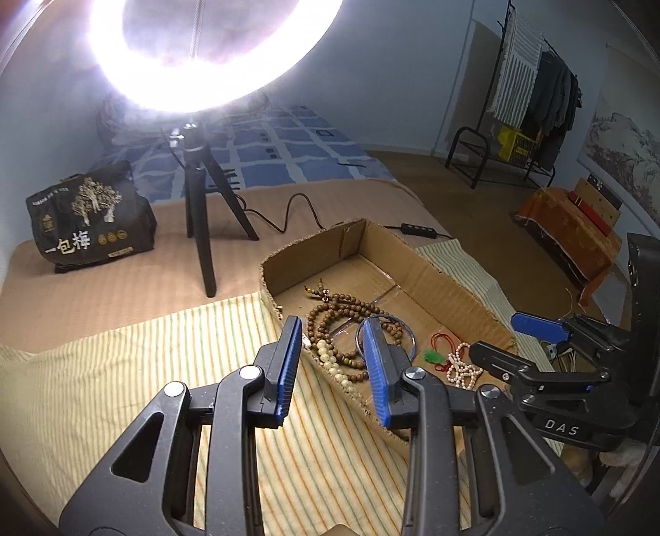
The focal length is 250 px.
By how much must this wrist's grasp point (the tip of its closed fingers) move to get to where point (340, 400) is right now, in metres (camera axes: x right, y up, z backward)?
(0.010, -0.103, -0.091)

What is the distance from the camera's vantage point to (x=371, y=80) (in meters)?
1.348

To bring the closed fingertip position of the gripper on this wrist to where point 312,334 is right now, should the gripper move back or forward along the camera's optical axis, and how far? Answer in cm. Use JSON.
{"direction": "forward", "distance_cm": 12.6}

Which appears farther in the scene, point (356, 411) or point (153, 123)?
point (153, 123)

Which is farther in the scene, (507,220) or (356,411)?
(507,220)

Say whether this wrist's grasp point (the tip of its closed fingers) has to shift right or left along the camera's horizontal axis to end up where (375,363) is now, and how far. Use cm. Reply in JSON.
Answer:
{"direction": "right", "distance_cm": 1.7}

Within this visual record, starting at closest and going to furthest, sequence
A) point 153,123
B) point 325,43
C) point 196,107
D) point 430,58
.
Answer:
point 196,107 < point 153,123 < point 325,43 < point 430,58

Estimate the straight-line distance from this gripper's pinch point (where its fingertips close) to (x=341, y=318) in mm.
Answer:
157

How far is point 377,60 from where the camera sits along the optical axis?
124.6cm

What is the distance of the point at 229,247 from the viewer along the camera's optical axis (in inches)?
14.17

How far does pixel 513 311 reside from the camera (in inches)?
13.62

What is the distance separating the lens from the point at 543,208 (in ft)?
3.640

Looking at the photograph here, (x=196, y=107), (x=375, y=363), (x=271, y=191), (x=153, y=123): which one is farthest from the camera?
(x=153, y=123)

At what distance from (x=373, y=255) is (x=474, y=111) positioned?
221.3 centimetres

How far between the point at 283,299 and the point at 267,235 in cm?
13.5

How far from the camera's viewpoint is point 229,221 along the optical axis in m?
0.401

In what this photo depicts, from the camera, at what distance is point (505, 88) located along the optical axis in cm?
114.4

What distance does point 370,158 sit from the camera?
72.4 cm

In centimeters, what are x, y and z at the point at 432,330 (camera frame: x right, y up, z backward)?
(12.6, -8.6, -28.8)

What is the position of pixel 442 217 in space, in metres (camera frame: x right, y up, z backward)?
(0.576, 0.222, -1.206)

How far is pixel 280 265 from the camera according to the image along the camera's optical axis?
0.276 m

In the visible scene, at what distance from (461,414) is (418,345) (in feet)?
0.734

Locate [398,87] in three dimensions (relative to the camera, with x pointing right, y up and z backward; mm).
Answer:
(469, 1196, -1424)

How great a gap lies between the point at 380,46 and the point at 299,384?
178.9cm

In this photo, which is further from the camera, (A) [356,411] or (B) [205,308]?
(B) [205,308]

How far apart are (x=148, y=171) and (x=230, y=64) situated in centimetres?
54.7

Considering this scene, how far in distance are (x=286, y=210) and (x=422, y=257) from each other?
25.3cm
